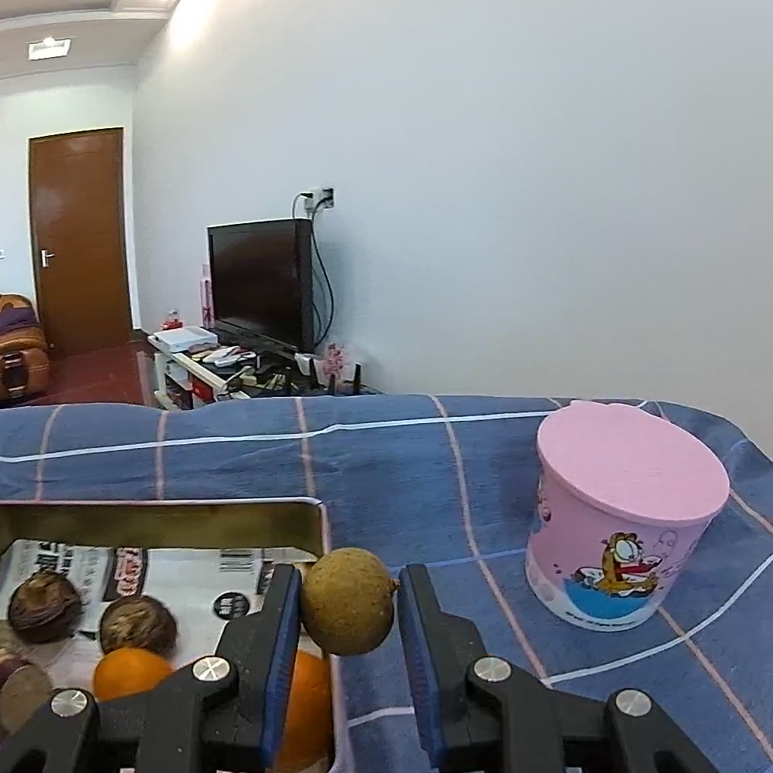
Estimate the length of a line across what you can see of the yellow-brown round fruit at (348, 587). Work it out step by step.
True span ≈ 2.7 cm
Edges: (343, 656), (351, 547)
Span in the image = √((351 − 343)² + (656 − 547)²) = 109 px
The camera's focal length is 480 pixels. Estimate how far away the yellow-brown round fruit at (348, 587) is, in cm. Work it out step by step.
Distance = focal length × true span / span in the image = 480 × 2.7 / 109 = 11.9 cm
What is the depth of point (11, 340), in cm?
255.5
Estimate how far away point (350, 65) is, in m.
1.155
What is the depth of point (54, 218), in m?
3.162
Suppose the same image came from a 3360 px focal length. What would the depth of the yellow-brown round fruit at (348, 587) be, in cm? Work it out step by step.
Distance = focal length × true span / span in the image = 3360 × 2.7 / 109 = 83.2 cm
